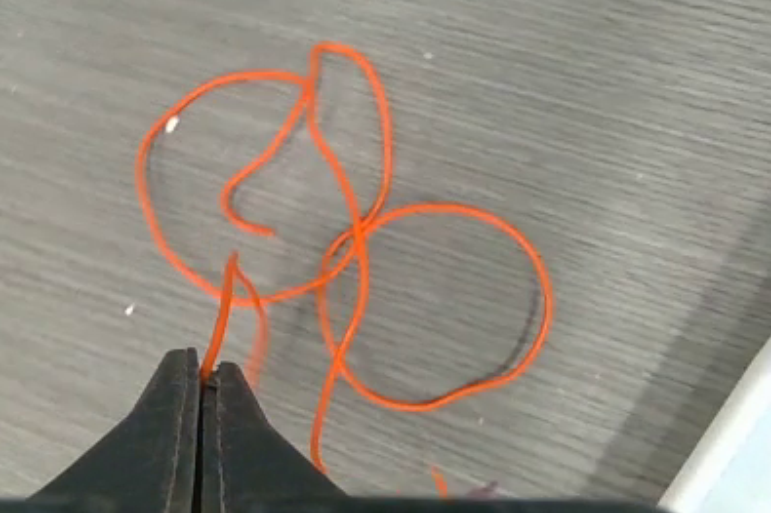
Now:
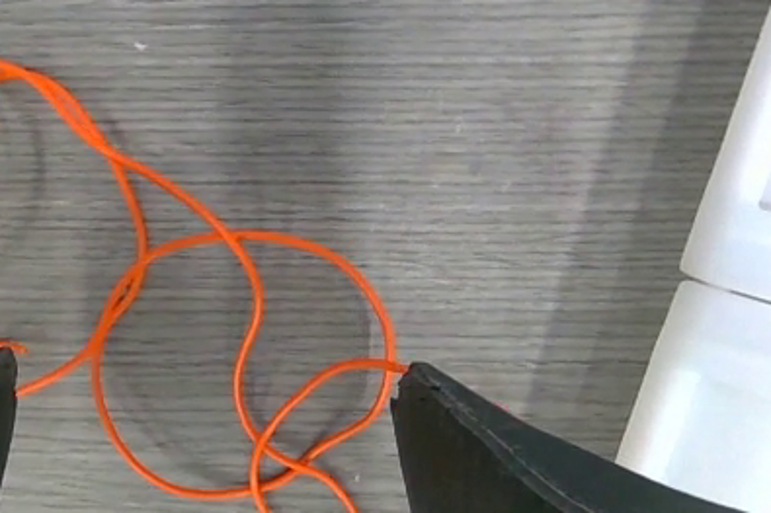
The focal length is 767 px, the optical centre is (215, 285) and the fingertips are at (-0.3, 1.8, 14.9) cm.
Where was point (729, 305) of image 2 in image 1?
out of view
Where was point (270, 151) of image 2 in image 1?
[495, 152]
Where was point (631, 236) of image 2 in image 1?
[755, 297]
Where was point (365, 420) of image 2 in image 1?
[506, 377]
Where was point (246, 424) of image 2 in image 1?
[412, 349]
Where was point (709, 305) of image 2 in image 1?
out of view
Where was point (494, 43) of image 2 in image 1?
[685, 123]
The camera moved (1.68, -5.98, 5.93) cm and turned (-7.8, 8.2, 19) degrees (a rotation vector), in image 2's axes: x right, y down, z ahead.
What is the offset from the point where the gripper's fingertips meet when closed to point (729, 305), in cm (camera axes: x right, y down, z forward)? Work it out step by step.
In image 1: out of view, so can't triangulate
Estimated depth ≈ 13.5 cm
Right of the camera ≈ 9.2 cm
Down from the camera ≈ 0.3 cm
From the fingertips = (right, down, depth) - fingertips = (9.2, 0.3, 13.5) - (-0.3, 1.8, 14.9) = (9.5, -1.5, -1.4) cm
Is that point where the fingertips would close? no
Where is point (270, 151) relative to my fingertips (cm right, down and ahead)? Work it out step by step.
In image 1: (495, 152)
Lens distortion: small
With the camera's turn undone = (495, 152) rotated by (7.8, -8.2, -19) degrees = (311, -18)
Shift in y = -18 - 151 = -169 px
Pixels from centre = -18 - 285 = -303 px
Depth = (focal length · move down - pixels from centre · move ahead) / shift = (767 · (-5.98) - (-303) · 5.93) / (-169) = (-4586.66 - (-1796.79)) / (-169) = -2789.87 / (-169) = 16.5 cm
Right of the camera = (x - centre x) · depth / focal length = (270 - 215) · 16.5 / 767 = 1.2 cm
Down from the camera = (y - centre y) · depth / focal length = (151 - 285) · 16.5 / 767 = -2.9 cm
From the fingertips = (right, down, depth) - fingertips = (1.2, -2.9, 16.5) - (-0.3, 1.8, 14.9) = (1.5, -4.7, 1.6) cm
Is that point where the fingertips would close? no
